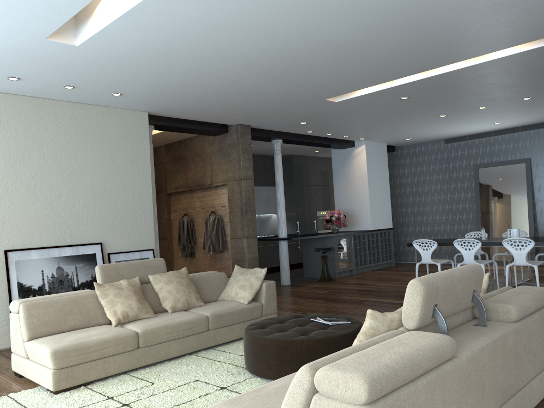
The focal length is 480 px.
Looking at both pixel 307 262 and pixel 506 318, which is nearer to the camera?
pixel 506 318

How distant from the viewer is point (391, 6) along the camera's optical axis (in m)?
4.00

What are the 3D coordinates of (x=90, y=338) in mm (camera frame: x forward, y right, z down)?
(4119, -1551, 1143)

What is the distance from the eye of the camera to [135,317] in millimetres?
4693

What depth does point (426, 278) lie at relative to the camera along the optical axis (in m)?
2.49

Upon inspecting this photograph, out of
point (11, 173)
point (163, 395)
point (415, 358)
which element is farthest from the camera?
point (11, 173)

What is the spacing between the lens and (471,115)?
8.94 metres

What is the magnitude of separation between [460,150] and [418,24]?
7656mm

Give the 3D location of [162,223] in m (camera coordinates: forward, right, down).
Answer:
(10.10, -2.29, 0.41)

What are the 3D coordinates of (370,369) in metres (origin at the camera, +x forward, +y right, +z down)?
(1.84, 0.37, 0.63)

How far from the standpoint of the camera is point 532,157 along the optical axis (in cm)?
1031

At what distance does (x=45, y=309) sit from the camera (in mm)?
4361

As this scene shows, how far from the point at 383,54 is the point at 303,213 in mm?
7886

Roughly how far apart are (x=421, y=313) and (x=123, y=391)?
8.27ft

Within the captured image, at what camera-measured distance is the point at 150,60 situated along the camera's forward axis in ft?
16.2

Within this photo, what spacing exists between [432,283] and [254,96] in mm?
4673

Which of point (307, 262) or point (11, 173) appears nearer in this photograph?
point (11, 173)

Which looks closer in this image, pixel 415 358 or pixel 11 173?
pixel 415 358

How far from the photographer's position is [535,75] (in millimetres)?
6429

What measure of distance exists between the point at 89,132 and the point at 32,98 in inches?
31.3

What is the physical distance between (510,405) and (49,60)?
189 inches

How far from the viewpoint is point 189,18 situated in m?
4.00

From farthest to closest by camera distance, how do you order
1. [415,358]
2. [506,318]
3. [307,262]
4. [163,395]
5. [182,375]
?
[307,262] → [182,375] → [163,395] → [506,318] → [415,358]
